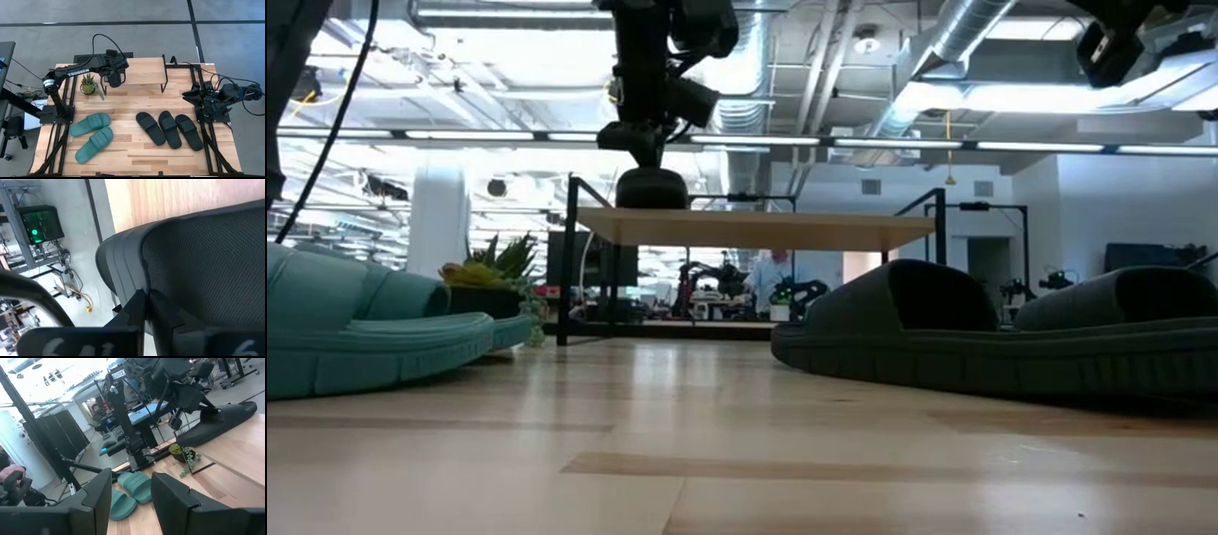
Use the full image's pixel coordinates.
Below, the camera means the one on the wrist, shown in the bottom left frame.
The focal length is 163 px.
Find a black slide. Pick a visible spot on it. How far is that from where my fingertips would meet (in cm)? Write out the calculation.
Where the fingertips would meet: at (131, 473), depth ≈ 10.9 cm
Black slide: at (222, 418), depth ≈ 43.7 cm
Ahead = object depth − fingertip depth = 43.7 − 10.9 = 32.8 cm
Right of the fingertips ≈ 28.0 cm
Down from the fingertips ≈ -9.3 cm
Straight-line distance = √(ahead² + right² + down²) = √(32.8² + 28.0² + (-9.3)²) = 44.1 cm
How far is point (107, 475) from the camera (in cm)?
9.1
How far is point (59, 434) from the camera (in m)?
4.563
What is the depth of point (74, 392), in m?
4.629
